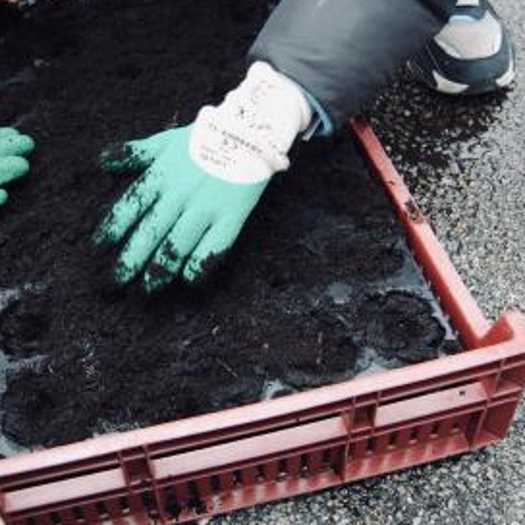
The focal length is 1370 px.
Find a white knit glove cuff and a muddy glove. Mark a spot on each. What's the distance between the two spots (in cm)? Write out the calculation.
White knit glove cuff: at (251, 128), depth ≈ 114.4 cm
Muddy glove: at (201, 180), depth ≈ 115.1 cm
Difference across the image ≈ 6.0 cm
Depth difference = 115.1 - 114.4 = 0.7 cm
Total distance = √(difference across the image² + depth difference²) = √(6.0² + 0.7²) = 6.0 cm
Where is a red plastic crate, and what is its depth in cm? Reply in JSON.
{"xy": [259, 429], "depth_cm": 103.1}
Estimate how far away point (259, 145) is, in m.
1.142
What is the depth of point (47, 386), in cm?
114.3
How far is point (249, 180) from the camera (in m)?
1.145
